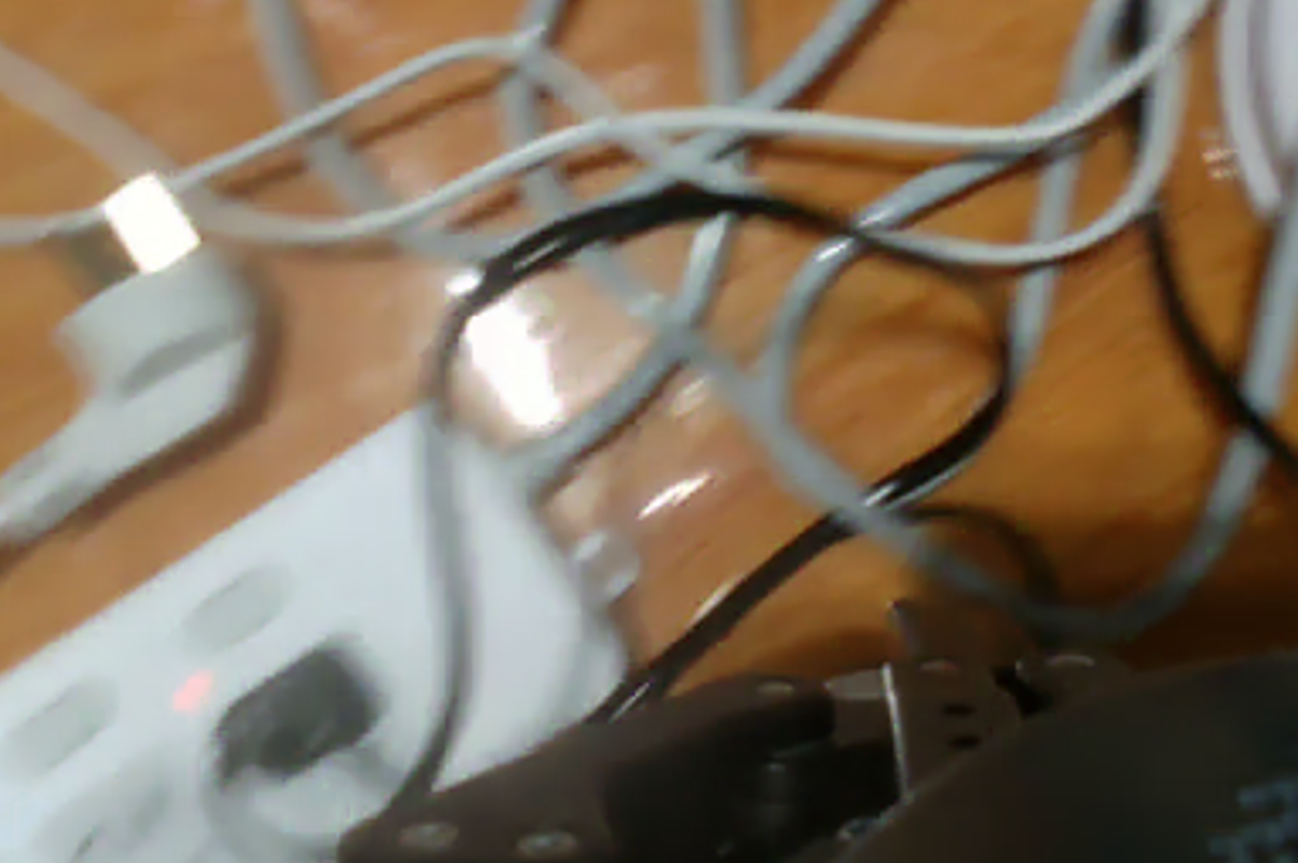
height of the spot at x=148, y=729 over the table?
About 2.9 centimetres.
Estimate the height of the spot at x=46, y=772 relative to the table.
About 3.0 centimetres.
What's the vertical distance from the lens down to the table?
About 33.3 centimetres.
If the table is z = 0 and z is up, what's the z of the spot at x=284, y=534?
About 2.9 centimetres.
